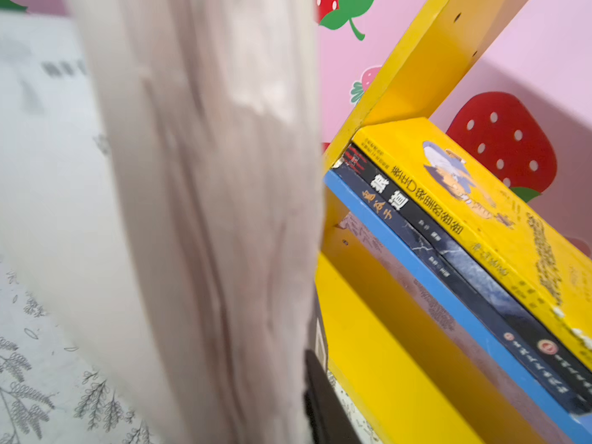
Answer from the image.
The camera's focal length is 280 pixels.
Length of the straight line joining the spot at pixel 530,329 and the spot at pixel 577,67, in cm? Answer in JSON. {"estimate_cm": 45.0}
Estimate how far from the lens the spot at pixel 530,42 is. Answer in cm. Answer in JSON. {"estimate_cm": 45.8}
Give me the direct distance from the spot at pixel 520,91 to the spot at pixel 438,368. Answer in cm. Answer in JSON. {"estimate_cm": 41.6}
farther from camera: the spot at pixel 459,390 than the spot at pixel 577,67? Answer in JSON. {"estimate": false}
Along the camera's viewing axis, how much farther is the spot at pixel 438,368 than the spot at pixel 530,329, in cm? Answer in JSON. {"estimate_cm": 17.8}
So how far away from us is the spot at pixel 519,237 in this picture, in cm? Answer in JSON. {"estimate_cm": 22.9}
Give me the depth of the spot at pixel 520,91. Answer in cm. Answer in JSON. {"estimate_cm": 47.7}
